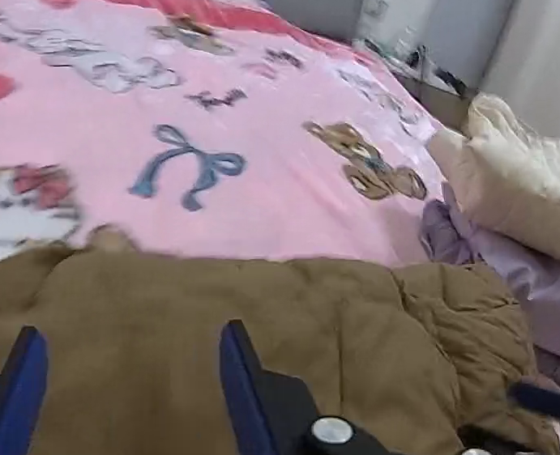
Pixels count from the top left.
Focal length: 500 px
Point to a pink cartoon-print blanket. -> [194, 129]
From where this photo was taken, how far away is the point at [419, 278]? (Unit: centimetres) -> That's 35.2 centimetres.
